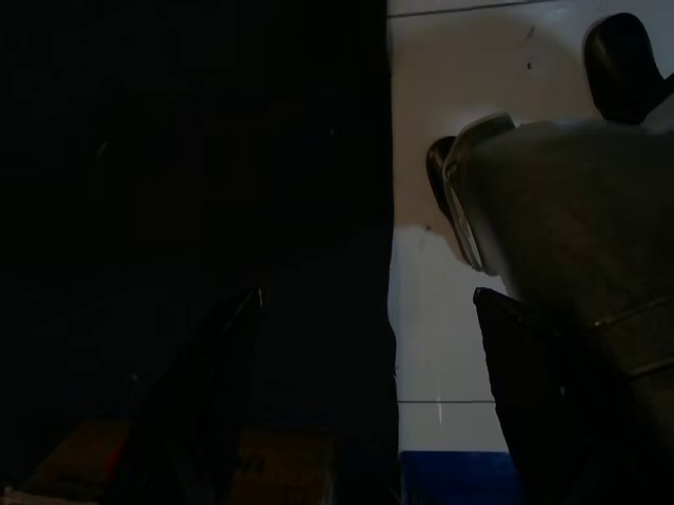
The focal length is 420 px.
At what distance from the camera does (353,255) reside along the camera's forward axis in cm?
52.5

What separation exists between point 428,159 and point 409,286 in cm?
16.1

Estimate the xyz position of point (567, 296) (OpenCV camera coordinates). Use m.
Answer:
(0.053, 0.010, 0.096)

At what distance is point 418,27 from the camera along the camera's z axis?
0.482 meters

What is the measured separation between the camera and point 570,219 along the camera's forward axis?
0.104 m

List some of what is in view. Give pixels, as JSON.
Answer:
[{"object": "black mat", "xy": [190, 210]}]

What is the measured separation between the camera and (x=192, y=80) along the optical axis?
47.3 centimetres

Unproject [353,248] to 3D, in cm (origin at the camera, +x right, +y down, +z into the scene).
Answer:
(2.0, -0.6, 51.9)

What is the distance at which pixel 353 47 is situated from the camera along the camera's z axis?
48.0cm

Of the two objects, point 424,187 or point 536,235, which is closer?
point 536,235

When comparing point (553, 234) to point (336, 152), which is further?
point (336, 152)

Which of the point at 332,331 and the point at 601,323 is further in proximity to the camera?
the point at 332,331

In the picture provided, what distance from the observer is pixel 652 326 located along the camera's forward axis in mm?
81

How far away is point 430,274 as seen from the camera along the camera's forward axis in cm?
54.1

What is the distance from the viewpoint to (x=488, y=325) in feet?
0.310

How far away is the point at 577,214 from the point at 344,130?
0.415 metres

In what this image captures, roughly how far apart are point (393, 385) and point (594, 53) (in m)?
0.487

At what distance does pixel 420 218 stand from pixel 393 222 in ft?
0.115
